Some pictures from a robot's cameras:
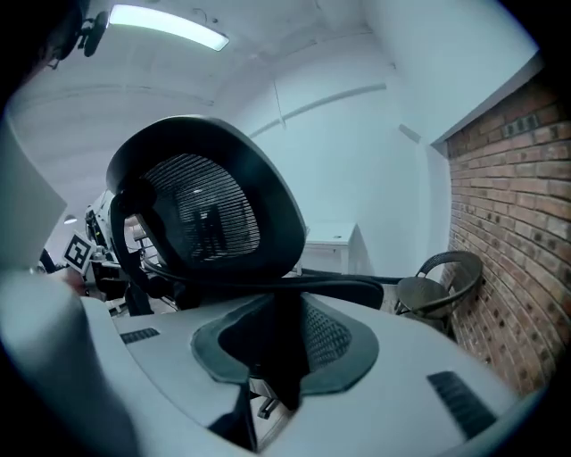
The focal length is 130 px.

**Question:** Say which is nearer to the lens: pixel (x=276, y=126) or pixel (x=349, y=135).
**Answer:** pixel (x=349, y=135)

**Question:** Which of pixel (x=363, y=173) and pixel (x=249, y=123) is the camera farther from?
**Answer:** pixel (x=249, y=123)

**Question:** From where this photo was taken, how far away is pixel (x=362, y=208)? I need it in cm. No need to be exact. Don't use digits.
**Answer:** one hundred thirty-one centimetres

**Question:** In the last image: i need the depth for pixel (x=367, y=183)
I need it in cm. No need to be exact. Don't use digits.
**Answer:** one hundred twenty-two centimetres

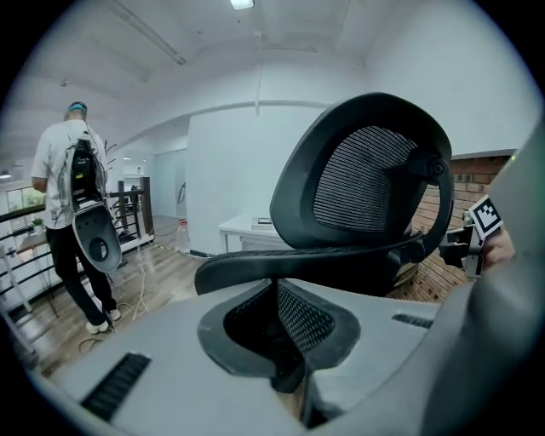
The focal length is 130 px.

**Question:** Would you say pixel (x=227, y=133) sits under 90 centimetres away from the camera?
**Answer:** no

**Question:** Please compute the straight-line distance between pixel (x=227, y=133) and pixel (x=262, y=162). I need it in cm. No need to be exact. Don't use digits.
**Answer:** sixty-two centimetres

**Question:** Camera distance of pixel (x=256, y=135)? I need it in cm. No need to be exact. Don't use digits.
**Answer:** one hundred thirty-nine centimetres

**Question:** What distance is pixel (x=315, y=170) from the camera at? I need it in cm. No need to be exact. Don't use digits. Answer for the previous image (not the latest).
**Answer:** one hundred forty-seven centimetres

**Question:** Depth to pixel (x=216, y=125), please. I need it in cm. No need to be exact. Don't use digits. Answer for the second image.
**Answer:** one hundred forty-one centimetres

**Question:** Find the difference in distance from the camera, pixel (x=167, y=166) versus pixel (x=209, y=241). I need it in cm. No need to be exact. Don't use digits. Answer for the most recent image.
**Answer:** one hundred eighty-five centimetres

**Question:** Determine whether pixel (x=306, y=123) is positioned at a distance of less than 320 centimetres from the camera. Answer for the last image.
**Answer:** yes

